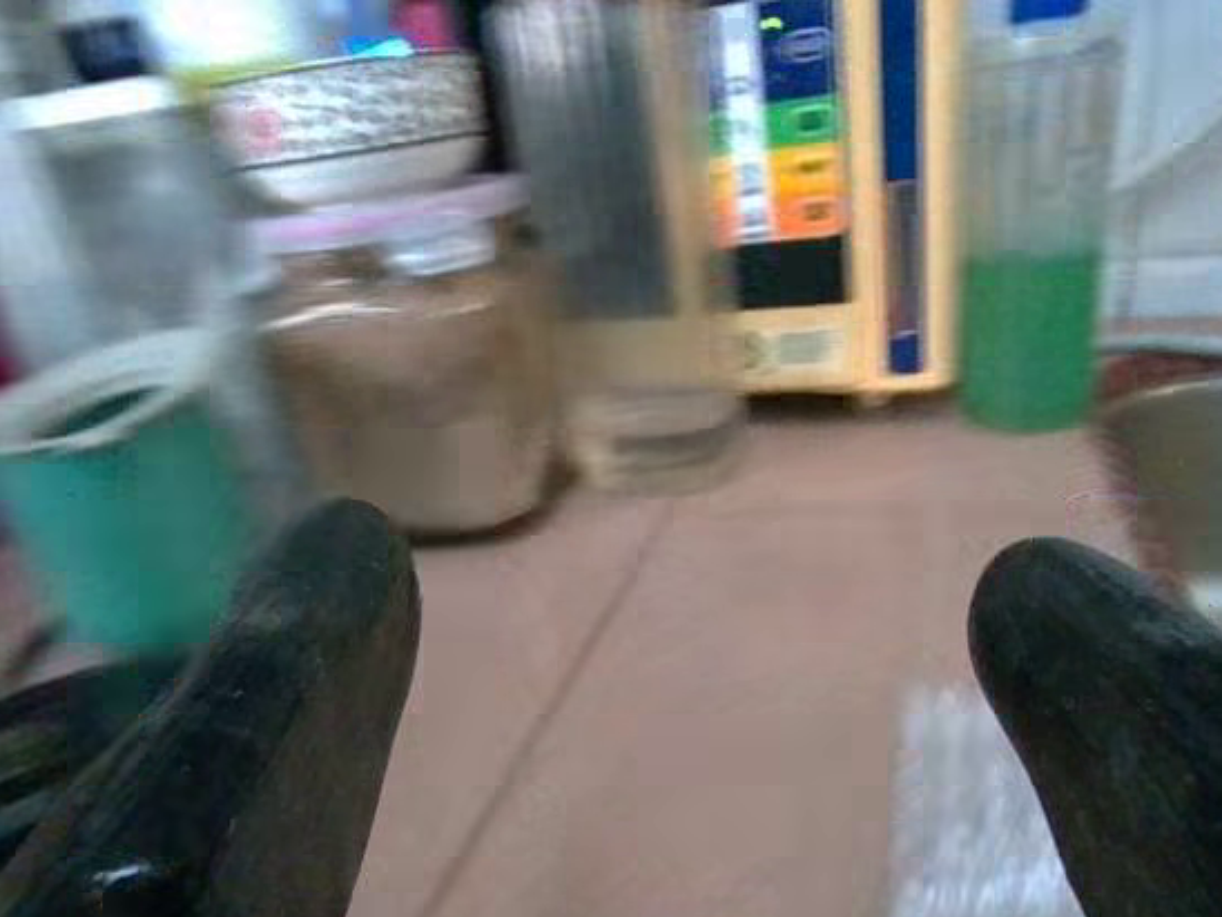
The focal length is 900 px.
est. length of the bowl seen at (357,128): 0.106 m
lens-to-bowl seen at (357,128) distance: 0.343 m
